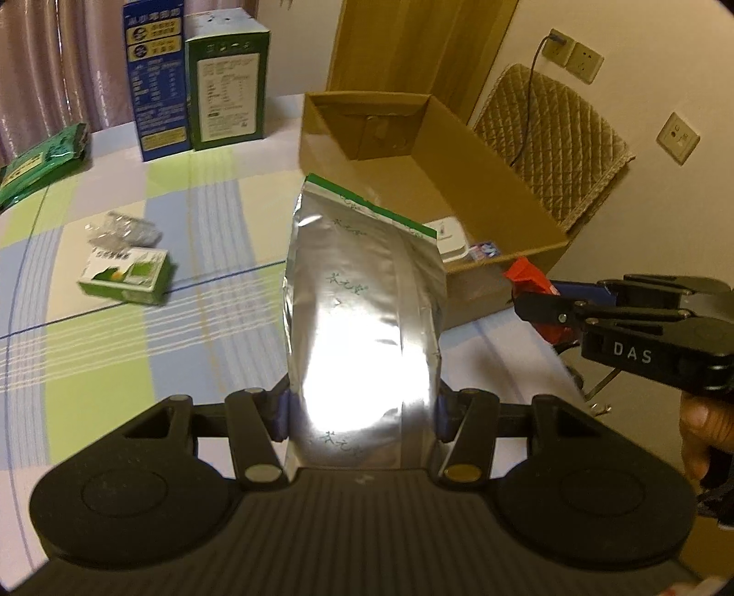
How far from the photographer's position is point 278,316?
0.366 m

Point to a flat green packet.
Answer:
[41, 161]

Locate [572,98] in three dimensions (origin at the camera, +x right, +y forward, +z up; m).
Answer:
(0.498, 0.609, 0.465)

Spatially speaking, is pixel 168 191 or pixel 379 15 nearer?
pixel 168 191

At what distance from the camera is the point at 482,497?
0.169ft

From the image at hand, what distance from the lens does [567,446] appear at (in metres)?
0.060

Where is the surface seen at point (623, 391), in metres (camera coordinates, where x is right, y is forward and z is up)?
(0.690, 0.684, -0.275)

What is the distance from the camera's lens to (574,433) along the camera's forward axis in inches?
2.76

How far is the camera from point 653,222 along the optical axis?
1.854ft

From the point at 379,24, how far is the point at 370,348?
32.62 inches

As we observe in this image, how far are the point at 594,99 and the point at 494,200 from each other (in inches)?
21.03

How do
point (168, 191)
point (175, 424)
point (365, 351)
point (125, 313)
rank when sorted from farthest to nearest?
1. point (168, 191)
2. point (125, 313)
3. point (365, 351)
4. point (175, 424)

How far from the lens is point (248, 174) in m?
0.491

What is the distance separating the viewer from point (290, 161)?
0.528 meters

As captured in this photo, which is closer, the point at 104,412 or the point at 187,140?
the point at 104,412

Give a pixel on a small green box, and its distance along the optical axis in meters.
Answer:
(126, 275), 0.312 meters

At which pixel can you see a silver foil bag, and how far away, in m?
(363, 312), 0.113 m

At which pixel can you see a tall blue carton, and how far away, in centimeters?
(156, 83), 36.9 centimeters

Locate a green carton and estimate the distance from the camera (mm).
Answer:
(227,87), 432 mm

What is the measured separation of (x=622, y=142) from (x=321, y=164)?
0.672m

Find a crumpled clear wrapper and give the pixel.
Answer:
[122, 227]

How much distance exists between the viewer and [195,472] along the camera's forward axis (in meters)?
0.054

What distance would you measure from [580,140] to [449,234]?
0.508 meters
